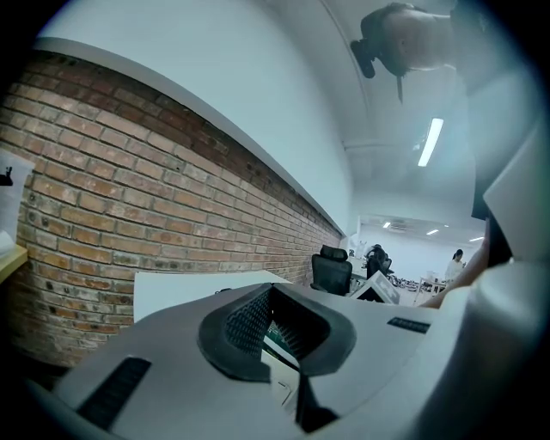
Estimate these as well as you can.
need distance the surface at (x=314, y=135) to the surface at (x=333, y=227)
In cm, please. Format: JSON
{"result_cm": 179.2}
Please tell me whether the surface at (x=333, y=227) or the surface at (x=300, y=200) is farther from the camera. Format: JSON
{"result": "surface at (x=333, y=227)"}
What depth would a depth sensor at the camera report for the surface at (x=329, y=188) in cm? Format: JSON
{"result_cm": 147.1}
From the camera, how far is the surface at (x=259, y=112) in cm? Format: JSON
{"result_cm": 53.3}
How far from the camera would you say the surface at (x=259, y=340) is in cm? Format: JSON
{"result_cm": 8.3}
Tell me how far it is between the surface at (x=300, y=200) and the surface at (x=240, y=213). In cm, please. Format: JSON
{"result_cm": 69.2}
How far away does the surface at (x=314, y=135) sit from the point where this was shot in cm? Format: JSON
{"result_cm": 101.8}
